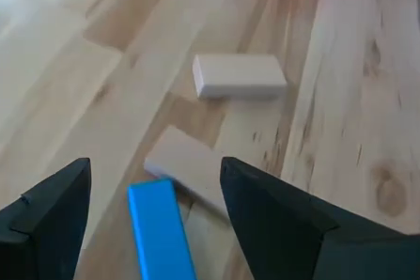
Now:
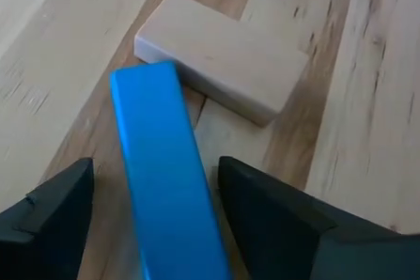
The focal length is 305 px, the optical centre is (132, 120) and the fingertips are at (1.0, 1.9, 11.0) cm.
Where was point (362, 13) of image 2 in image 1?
[298, 139]
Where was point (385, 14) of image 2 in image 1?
[314, 140]
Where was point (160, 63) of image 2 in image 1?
[162, 180]
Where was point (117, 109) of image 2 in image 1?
[133, 214]
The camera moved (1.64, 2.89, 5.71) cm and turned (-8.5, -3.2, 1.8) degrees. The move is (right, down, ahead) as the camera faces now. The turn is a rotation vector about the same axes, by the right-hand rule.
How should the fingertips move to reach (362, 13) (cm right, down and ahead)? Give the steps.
Same point in image 1: (298, 139)
Lens distortion: small
Without the rotation = (298, 139) rotated by (8.5, 3.2, -1.8) degrees = (321, 88)
Parallax in y = 88 - 13 = 75 px
Pixels from centre = 88 - 120 = -32 px
Depth = (focal length × move down - pixels from centre × move ahead) / parallax = (305 × 2.89 - (-32) × 5.71) / 75 = (881.45 - (-182.72)) / 75 = 1064.17 / 75 = 14.2 cm
Right of the camera = (x - centre x) × depth / focal length = (362 - 132) × 14.2 / 305 = 10.7 cm
Down from the camera = (y - centre y) × depth / focal length = (13 - 120) × 14.2 / 305 = -5.0 cm
Offset = (right, down, depth) - fingertips = (10.7, -5.0, 14.2) - (1.0, 1.9, 11.0) = (9.7, -6.9, 3.2) cm
Between the fingers? no
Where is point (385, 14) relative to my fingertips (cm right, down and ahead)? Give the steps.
Same point in image 1: (314, 140)
Lens distortion: small
Without the rotation = (314, 140) rotated by (8.5, 3.2, -1.8) degrees = (338, 88)
Parallax in y = 88 - 14 = 74 px
Pixels from centre = 88 - 120 = -32 px
Depth = (focal length × move down - pixels from centre × move ahead) / parallax = (305 × 2.89 - (-32) × 5.71) / 74 = (881.45 - (-182.72)) / 74 = 1064.17 / 74 = 14.4 cm
Right of the camera = (x - centre x) × depth / focal length = (385 - 132) × 14.4 / 305 = 11.9 cm
Down from the camera = (y - centre y) × depth / focal length = (14 - 120) × 14.4 / 305 = -5.0 cm
Offset = (right, down, depth) - fingertips = (11.9, -5.0, 14.4) - (1.0, 1.9, 11.0) = (10.9, -6.9, 3.4) cm
Between the fingers? no
